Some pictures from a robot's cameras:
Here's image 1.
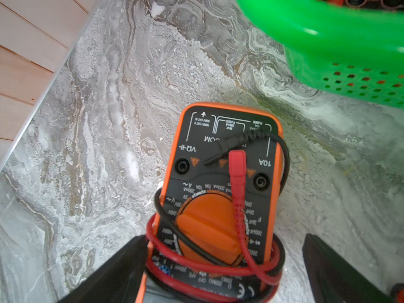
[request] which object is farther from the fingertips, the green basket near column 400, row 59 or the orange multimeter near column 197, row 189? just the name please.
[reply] green basket
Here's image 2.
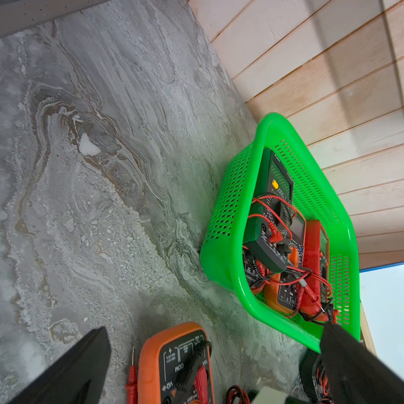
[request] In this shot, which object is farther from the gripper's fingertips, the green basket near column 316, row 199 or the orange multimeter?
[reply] green basket
